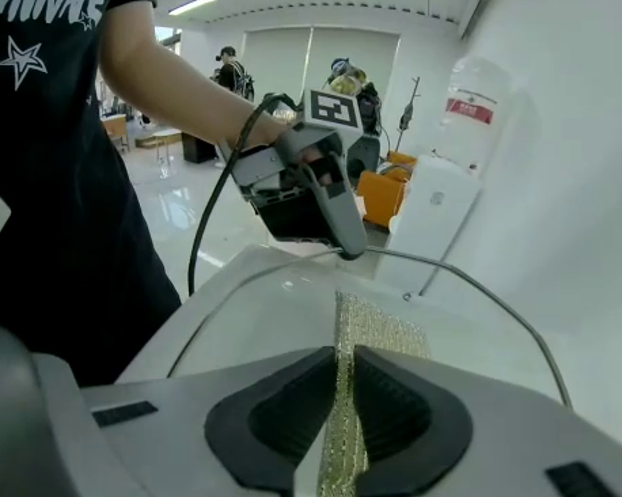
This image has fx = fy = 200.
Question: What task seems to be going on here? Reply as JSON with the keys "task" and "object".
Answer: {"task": "handling a cloth with hand-held grippers", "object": "shiny gold mesh cloth"}

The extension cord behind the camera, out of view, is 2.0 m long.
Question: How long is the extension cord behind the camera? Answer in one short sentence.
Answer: The extension cord is 2.0 m long.

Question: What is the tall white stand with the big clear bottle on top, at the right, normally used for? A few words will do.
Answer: Dispensing drinking water

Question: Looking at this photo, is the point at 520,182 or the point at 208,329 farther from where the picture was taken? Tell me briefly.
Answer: The point at 520,182, it's more distant.

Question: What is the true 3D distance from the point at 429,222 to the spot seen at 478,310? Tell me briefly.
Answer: Straight line: 49.9 centimetres.

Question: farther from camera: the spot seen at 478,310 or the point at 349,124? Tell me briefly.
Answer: The spot seen at 478,310 is deeper.

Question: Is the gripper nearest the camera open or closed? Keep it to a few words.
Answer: Closed, pinching something

